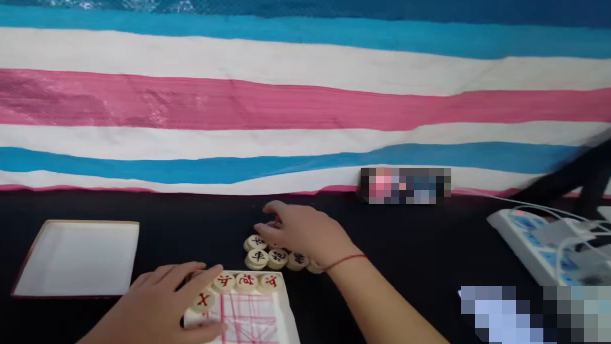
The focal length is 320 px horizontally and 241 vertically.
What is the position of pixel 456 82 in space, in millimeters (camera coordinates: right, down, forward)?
(147, -123, 386)

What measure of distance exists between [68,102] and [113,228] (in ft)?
0.720

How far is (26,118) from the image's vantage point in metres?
0.258

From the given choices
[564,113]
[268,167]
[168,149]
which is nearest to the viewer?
[168,149]

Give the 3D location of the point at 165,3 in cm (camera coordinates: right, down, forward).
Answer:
(-9.6, -15.9, 20.2)

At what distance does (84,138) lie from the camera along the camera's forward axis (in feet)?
0.966

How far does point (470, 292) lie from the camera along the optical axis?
0.482 metres

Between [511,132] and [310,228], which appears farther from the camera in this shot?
[511,132]

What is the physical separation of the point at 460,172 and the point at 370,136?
26.8cm

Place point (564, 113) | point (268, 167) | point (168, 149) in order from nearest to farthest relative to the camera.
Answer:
point (168, 149) < point (268, 167) < point (564, 113)

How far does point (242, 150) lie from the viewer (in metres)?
0.385

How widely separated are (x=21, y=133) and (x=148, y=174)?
0.512ft

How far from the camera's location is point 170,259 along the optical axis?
572 mm

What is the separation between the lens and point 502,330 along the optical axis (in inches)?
19.04

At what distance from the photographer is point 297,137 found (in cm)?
40.5

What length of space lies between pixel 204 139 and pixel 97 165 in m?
0.143

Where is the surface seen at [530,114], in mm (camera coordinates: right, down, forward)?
(284, -103, 530)

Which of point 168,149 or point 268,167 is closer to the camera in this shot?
point 168,149

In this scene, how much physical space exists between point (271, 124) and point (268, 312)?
0.287 meters

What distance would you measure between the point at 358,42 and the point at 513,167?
479 millimetres

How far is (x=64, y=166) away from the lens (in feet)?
1.082

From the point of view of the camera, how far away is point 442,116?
0.462 metres

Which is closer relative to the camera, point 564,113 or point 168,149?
point 168,149
